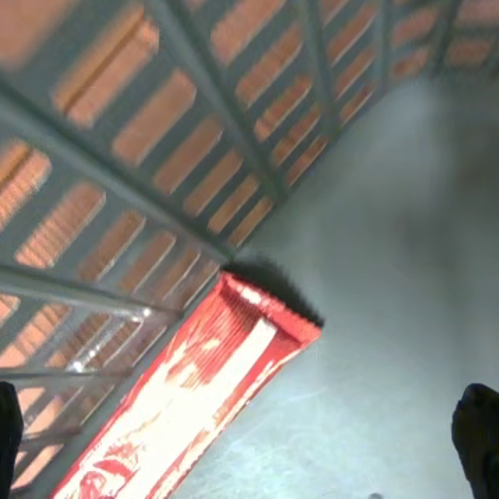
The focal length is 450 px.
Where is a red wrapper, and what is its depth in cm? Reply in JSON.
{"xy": [243, 333], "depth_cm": 20.2}
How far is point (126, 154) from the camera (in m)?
0.117
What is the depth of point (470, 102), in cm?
21.1
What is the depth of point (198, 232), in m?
0.175
